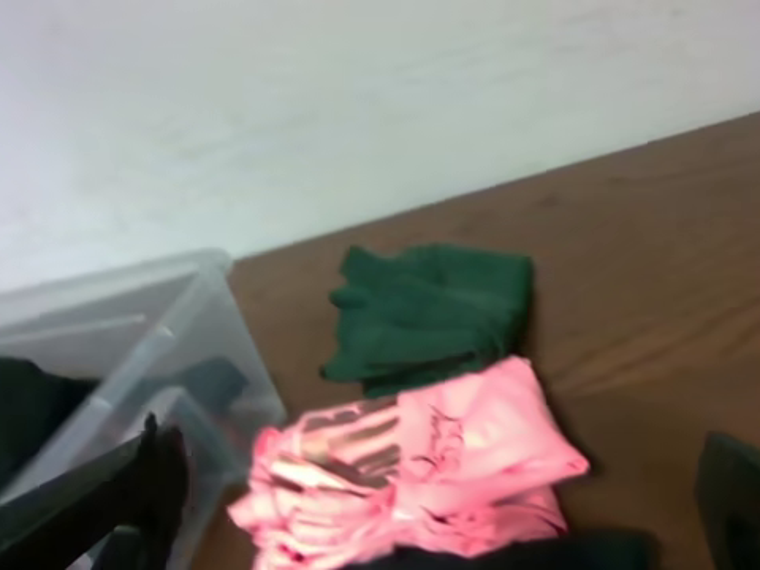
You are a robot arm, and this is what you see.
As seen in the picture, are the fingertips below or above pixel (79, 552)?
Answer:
above
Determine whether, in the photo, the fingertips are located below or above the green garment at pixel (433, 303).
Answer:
below
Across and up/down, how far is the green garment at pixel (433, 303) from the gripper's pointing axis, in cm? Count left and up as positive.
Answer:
(+0.7, -9.0)
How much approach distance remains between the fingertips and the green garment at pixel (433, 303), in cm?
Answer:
24.8
